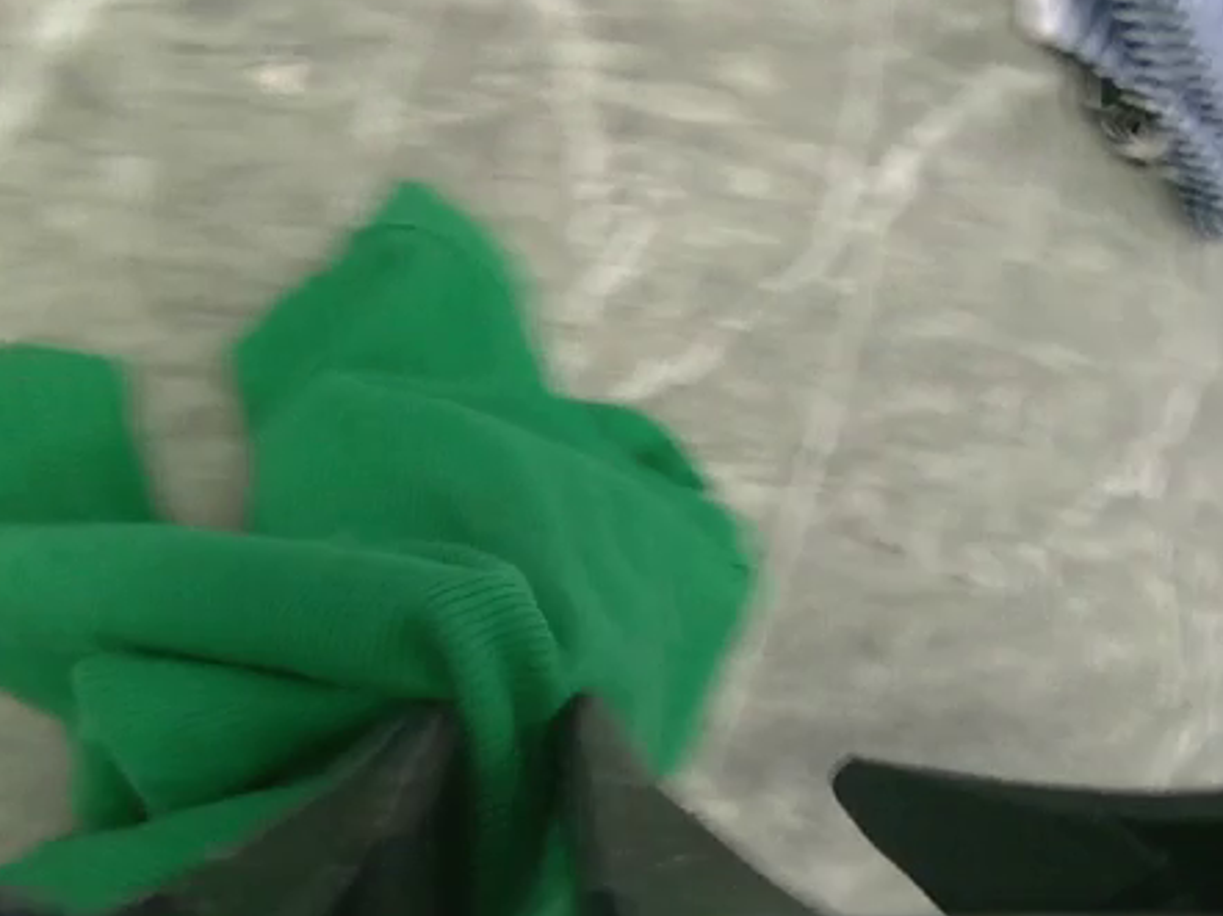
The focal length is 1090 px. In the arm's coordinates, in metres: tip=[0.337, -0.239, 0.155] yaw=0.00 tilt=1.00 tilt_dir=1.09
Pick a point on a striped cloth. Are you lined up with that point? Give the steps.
Striped cloth: pixel (1218, 15)
Spot straight below the gripper: (196, 631)
Error right in the picture ≈ 0.369 m
Error up in the picture ≈ 0.229 m
Picture right, in the arm's axes = (cos(yaw), sin(yaw)) = (cos(0.00), sin(0.00)) = (1.000, 0.000)
Picture up, in the arm's axes = (-sin(yaw), cos(yaw)) = (0.000, 1.000)
Move = error right · picture right + error up · picture up = 0.369 · (1.000, 0.000) + 0.229 · (0.000, 1.000) = (0.369, 0.229) m
Goal = tip + move = (0.337, -0.239) + (0.369, 0.229) = (0.706, -0.010) m
Length of the move = √(0.369² + 0.229²) = 0.434 m
Lined up (within 0.02 m)? 0.434 ≥ 0.02, so no
